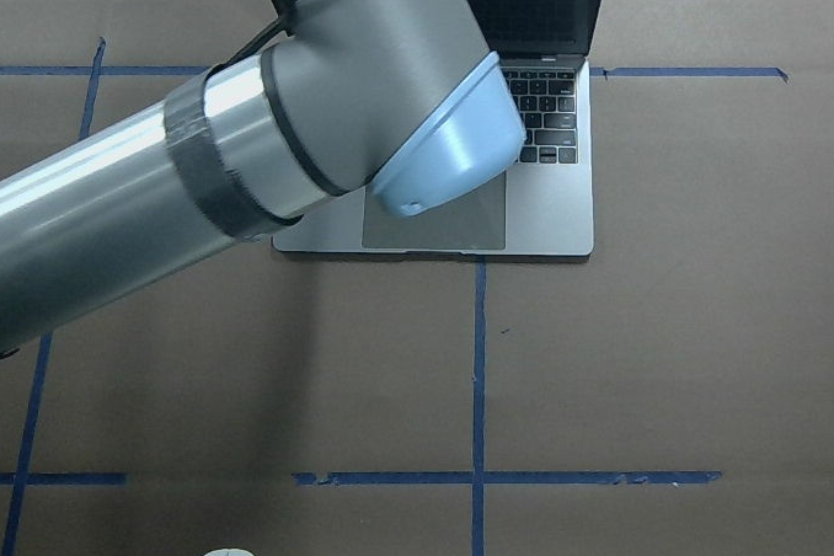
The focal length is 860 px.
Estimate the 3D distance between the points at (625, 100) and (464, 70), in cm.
54.5
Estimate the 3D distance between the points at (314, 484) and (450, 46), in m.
0.531
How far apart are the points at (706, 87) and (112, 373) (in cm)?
63.9
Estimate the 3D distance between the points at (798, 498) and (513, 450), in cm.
25.3
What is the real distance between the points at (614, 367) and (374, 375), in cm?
22.0
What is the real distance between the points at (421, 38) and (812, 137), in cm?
62.9
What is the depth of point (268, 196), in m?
0.375
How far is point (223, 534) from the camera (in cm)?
73.6
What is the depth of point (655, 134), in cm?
87.7
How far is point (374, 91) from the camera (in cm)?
35.9
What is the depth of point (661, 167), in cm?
86.1
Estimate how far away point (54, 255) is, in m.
0.381
